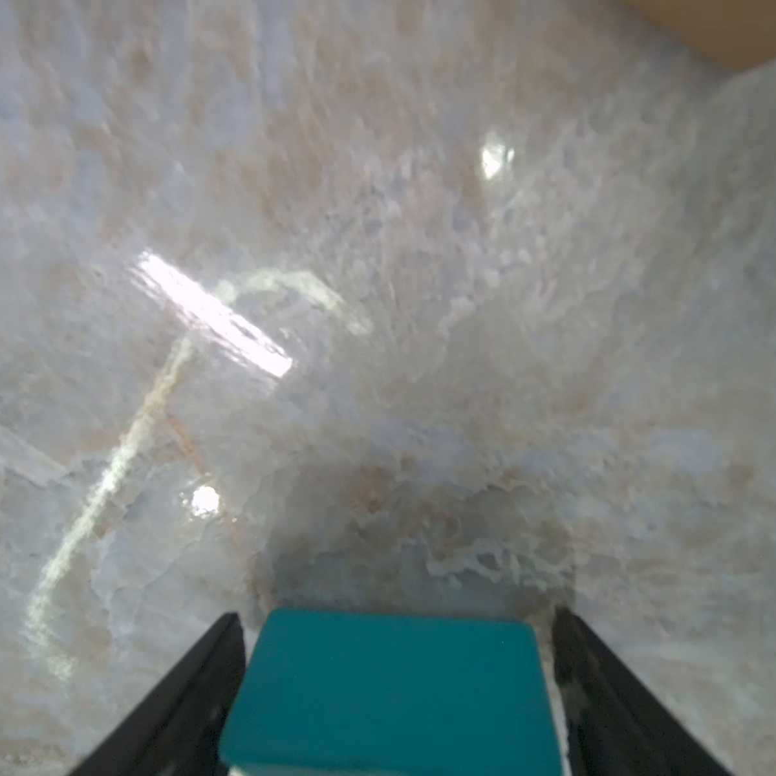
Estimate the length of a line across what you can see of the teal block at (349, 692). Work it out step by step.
Physical span ≈ 5.7 cm
Edge pixels: (238, 692), (546, 692)
Span in pixels = 546 - 238 = 308 px
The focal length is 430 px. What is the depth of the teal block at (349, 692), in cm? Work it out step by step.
Depth = focal length * physical span / span in pixels = 430 * 5.7 / 308 = 8.0 cm
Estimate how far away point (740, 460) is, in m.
0.081
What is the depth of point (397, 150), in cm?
6.8
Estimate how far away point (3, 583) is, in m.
0.104
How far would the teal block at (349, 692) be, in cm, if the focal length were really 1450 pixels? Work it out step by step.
Depth = focal length * physical span / span in pixels = 1450 * 5.7 / 308 = 26.8 cm
